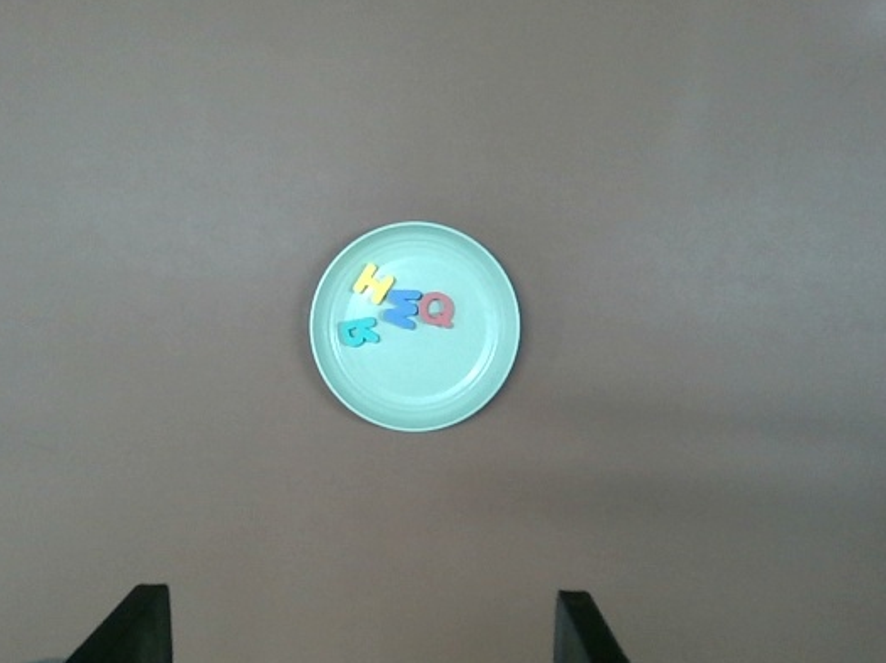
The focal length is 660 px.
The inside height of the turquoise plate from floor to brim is 1.8 cm.
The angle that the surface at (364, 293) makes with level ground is 6 deg.
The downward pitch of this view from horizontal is 86 deg.
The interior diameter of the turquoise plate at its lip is 18.8 cm.
